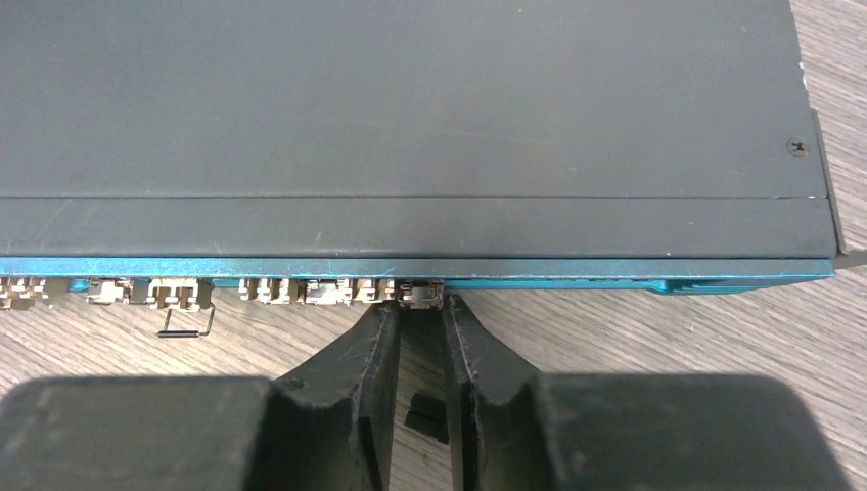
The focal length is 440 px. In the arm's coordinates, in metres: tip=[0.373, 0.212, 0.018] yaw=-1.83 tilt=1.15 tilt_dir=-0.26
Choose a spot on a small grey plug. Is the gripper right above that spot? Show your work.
Small grey plug: pixel (420, 295)
Spot straight below the gripper: (419, 304)
Error right in the picture ≈ 0.001 m
Error up in the picture ≈ -0.002 m
Picture right, in the arm's axes = (cos(yaw), sin(yaw)) = (cos(-1.83), sin(-1.83)) = (-0.256, -0.967)
Picture up, in the arm's axes = (-sin(yaw), cos(yaw)) = (0.967, -0.256)
Move = error right × picture right + error up × picture up = 0.001 × (-0.256, -0.967) + (-0.002) × (0.967, -0.256) = (-0.002, 0.000) m
New position = tip + move = (0.373, 0.212) + (-0.002, 0.000) = (0.371, 0.212) m
Length of the move = √((-0.002)² + 0.000²) = 0.002 m
Lined up (within 0.02 m)? 0.002 < 0.02, so yes
